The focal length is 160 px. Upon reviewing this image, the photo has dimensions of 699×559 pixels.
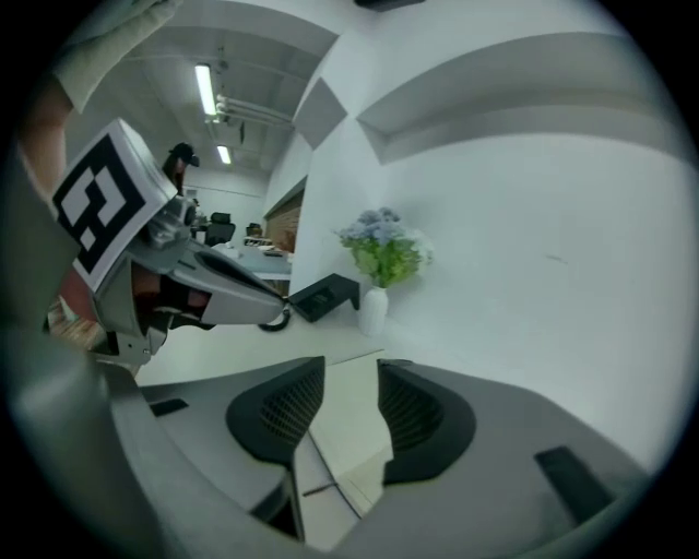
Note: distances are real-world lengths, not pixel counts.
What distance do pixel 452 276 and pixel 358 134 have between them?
1.972ft

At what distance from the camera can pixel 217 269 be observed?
0.427 feet

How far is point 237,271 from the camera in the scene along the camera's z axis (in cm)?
14.3

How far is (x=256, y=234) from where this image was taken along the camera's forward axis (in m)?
3.577

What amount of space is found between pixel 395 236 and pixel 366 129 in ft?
1.752

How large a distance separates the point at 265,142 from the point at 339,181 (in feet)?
12.860

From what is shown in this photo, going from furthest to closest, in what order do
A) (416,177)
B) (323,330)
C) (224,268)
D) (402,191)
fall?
1. (402,191)
2. (416,177)
3. (323,330)
4. (224,268)

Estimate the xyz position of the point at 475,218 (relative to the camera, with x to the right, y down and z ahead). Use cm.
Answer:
(29.5, -13.7, 32.2)

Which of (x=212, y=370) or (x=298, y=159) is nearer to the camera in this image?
(x=212, y=370)

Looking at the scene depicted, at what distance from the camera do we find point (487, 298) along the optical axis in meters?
0.298

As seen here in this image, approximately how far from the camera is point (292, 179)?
4.803ft

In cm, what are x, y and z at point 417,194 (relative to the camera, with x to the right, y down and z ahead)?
(20.8, -25.5, 45.8)

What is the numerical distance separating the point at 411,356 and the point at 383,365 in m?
0.298

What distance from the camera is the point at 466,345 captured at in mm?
324

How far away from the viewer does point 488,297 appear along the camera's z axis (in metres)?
0.297

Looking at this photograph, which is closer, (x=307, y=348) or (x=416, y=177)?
(x=307, y=348)

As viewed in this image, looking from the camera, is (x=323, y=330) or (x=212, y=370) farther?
(x=323, y=330)

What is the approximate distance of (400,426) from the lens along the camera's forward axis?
6.7cm

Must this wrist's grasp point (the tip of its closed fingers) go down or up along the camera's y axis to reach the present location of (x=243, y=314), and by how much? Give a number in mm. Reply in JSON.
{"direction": "up", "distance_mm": 22}

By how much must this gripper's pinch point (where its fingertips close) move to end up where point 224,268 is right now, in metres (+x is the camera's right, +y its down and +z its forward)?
(-0.113, -0.062, 0.028)

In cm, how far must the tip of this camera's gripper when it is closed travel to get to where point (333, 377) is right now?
18.1

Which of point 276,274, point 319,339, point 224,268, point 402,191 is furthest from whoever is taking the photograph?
point 276,274

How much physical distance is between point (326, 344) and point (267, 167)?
5.659m

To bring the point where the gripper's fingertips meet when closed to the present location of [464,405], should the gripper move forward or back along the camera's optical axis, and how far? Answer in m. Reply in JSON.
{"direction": "back", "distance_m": 0.064}

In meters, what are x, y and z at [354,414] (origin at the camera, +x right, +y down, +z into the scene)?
(0.005, 0.187, 0.187)

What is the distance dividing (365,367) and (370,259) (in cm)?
21.4

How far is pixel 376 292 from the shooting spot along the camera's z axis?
1.255 ft
